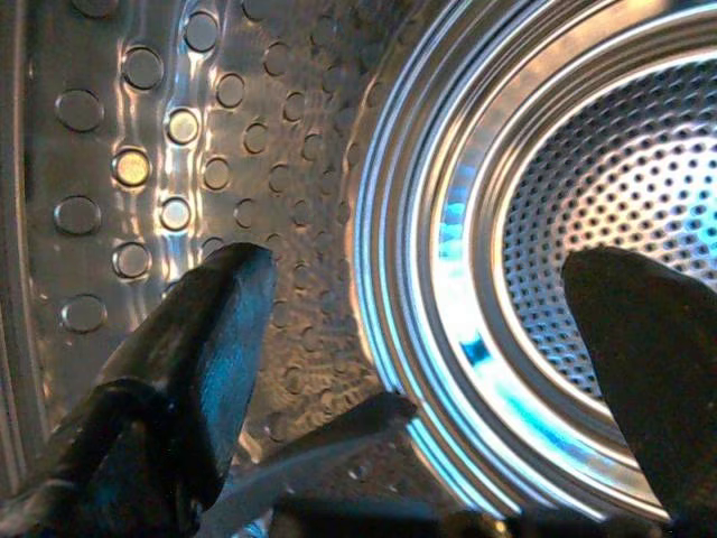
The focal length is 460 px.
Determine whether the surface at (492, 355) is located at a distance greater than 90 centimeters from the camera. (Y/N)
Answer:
N
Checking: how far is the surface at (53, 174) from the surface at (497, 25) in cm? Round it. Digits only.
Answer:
36
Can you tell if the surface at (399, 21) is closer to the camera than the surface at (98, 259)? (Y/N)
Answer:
N
